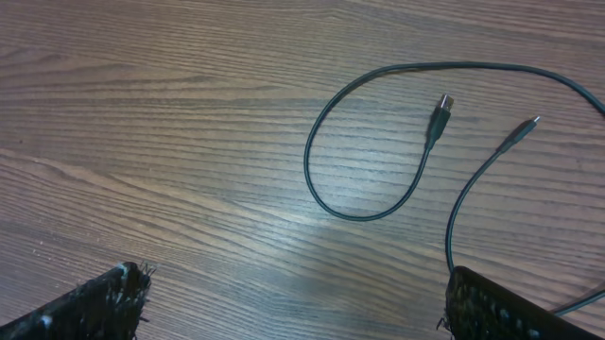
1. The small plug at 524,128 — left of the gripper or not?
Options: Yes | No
No
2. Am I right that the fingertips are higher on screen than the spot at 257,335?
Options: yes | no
yes
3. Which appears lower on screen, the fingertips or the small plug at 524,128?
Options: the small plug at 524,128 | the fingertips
the fingertips
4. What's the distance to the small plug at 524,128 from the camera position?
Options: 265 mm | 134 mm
265 mm
